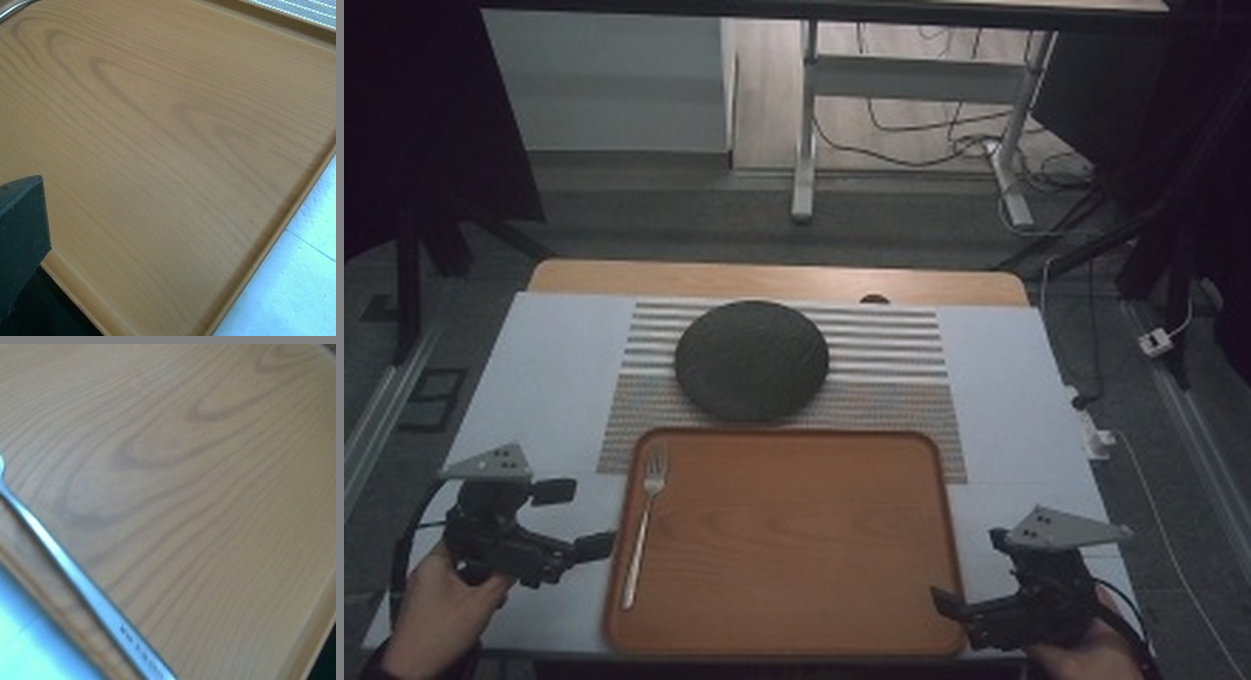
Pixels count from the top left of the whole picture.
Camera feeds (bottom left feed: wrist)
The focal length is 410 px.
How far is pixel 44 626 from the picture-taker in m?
0.180

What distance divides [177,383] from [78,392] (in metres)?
0.077

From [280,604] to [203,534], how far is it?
58mm

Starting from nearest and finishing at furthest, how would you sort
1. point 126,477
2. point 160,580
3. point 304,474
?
point 160,580 → point 126,477 → point 304,474

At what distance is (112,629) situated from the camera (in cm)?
18.7

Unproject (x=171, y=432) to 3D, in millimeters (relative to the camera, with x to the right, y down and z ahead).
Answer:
(2, -51, 268)

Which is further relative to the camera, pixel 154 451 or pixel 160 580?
pixel 154 451

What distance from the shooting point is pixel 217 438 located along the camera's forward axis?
284 mm

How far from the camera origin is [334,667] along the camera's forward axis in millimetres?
236

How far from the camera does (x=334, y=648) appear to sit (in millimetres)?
244

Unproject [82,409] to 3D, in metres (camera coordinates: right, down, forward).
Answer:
(-0.052, -0.062, 0.246)

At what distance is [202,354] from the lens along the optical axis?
324 millimetres

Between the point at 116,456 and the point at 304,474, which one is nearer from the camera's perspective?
the point at 116,456

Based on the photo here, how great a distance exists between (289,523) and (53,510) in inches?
5.96

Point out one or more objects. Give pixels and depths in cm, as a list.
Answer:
- steel fork (42, 536): 19.3 cm

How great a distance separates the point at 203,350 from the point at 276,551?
0.560 ft

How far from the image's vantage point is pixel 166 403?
0.279m

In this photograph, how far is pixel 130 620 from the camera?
0.194 m
